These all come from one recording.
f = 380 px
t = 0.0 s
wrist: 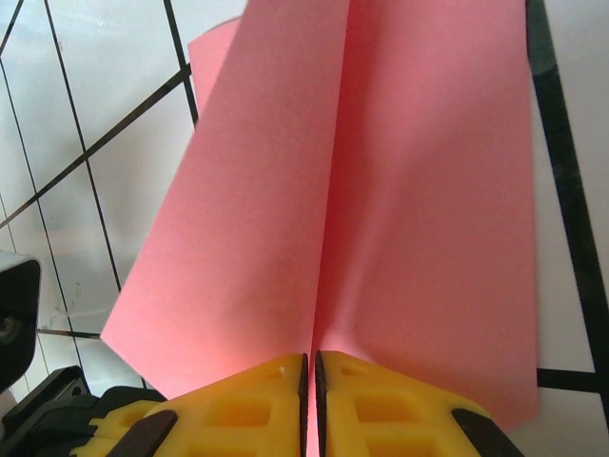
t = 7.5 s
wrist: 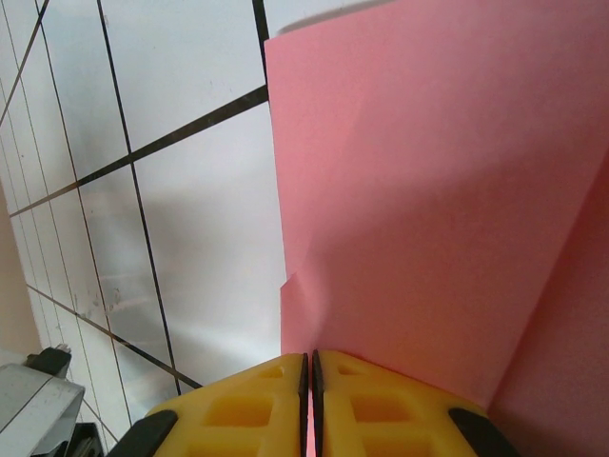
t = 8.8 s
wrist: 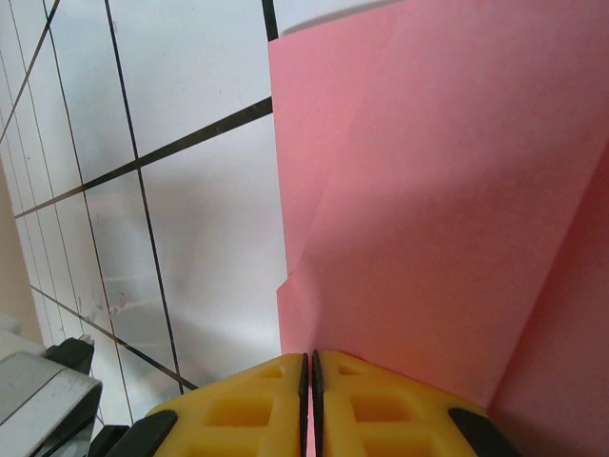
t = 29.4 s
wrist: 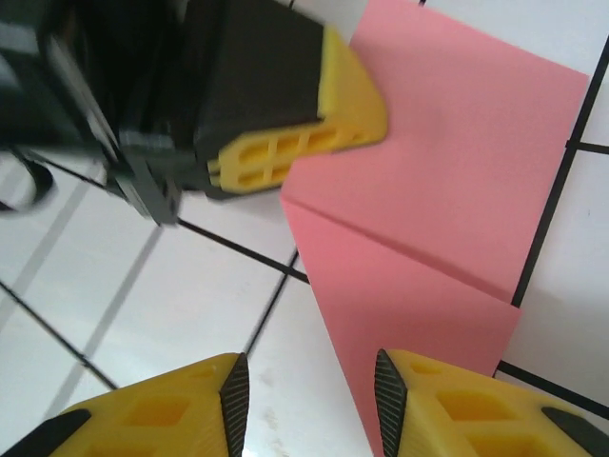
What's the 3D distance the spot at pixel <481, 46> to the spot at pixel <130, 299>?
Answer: 0.227 metres
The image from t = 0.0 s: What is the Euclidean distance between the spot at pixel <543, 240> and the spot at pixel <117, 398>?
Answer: 0.148 metres
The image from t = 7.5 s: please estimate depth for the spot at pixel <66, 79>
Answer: 0.210 metres
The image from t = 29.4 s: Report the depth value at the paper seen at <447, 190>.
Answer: 0.142 metres
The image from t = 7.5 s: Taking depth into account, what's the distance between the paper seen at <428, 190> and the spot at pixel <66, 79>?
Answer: 0.227 metres
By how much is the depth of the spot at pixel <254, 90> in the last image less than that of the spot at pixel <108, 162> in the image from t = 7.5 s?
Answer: 0.078 metres
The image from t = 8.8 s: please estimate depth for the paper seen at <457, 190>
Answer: 0.061 metres
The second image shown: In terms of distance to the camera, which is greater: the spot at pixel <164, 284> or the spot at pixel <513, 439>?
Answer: the spot at pixel <164, 284>
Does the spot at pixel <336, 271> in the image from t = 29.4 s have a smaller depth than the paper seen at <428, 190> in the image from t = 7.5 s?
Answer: no
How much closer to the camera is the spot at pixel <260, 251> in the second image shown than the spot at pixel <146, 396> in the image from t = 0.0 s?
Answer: 0.036 metres
